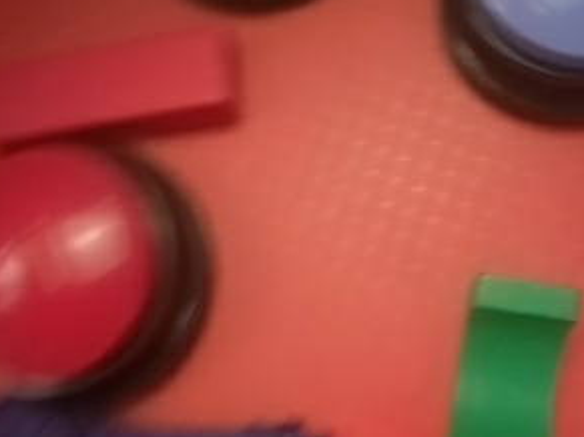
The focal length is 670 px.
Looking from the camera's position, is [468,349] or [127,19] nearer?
[468,349]

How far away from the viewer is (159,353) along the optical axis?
0.212 m

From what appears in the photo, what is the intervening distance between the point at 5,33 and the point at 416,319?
189mm

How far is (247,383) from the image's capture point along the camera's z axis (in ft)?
0.711

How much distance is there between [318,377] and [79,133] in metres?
0.116

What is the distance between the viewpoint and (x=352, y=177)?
229mm

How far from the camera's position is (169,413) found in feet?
0.717

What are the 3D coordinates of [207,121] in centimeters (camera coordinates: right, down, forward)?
(-2.9, -3.3, 23.9)

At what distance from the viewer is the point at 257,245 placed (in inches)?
9.00

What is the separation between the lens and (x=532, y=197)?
21.5cm

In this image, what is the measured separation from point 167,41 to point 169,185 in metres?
0.053

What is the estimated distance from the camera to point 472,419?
18.1 centimetres

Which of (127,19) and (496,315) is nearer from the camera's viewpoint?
(496,315)

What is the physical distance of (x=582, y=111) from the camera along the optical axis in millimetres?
207

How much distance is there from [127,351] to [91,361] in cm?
1.0

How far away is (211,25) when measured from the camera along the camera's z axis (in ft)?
0.832

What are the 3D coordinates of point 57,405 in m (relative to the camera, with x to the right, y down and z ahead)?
(-0.075, 0.059, 0.213)

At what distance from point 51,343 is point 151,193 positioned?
0.175ft

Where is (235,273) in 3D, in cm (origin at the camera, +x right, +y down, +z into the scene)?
(-1.9, 1.8, 22.8)

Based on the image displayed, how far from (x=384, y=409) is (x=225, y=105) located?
0.114 meters
